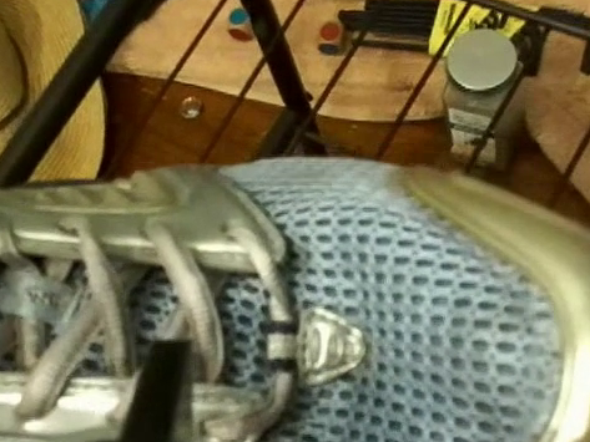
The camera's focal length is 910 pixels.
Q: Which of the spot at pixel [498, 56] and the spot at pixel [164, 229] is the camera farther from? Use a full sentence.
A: Of the spot at pixel [498, 56] and the spot at pixel [164, 229], the more remote from the camera is the spot at pixel [498, 56].
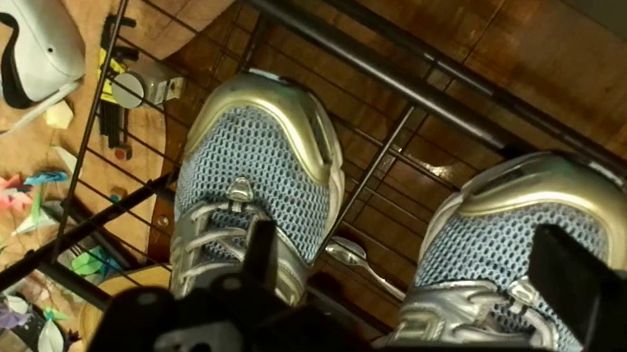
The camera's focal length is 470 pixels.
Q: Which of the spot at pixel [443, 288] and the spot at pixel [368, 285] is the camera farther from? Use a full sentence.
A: Of the spot at pixel [443, 288] and the spot at pixel [368, 285], the more remote from the camera is the spot at pixel [368, 285].
